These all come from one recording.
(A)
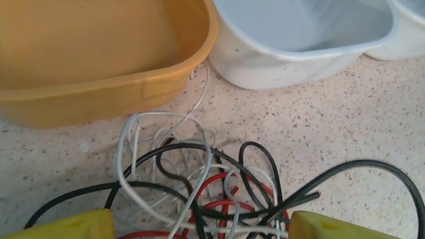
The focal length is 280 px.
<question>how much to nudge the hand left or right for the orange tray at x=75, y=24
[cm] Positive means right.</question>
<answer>-11</answer>
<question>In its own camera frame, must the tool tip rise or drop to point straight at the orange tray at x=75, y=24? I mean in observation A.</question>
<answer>up</answer>
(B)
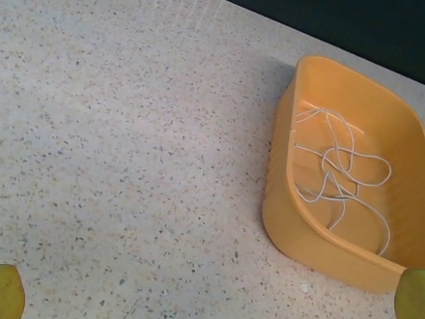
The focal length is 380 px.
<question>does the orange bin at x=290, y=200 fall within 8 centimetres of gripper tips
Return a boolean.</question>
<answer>False</answer>
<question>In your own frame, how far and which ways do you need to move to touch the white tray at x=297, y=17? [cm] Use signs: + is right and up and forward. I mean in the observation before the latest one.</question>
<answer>(+10, +4, +25)</answer>
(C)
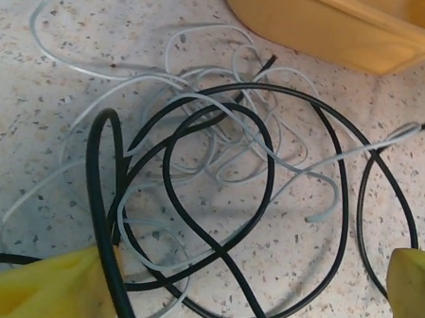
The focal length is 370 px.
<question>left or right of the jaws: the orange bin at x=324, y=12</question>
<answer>right</answer>
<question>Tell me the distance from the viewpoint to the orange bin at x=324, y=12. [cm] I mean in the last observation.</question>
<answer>17</answer>
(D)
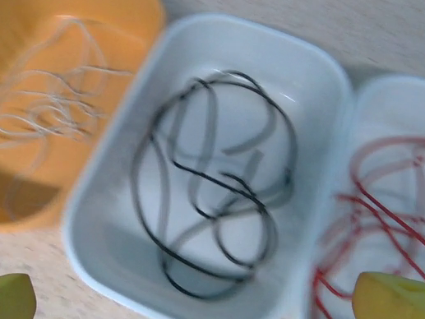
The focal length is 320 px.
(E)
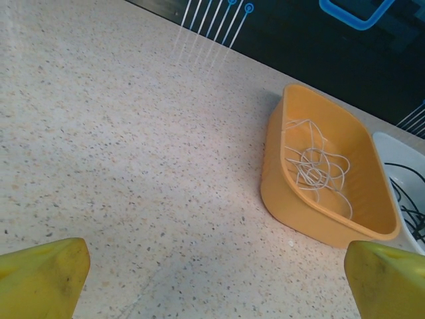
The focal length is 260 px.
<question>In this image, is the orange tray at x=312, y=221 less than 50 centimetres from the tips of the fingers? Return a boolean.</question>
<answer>True</answer>
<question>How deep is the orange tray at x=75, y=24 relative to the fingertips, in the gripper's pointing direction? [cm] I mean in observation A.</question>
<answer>18</answer>
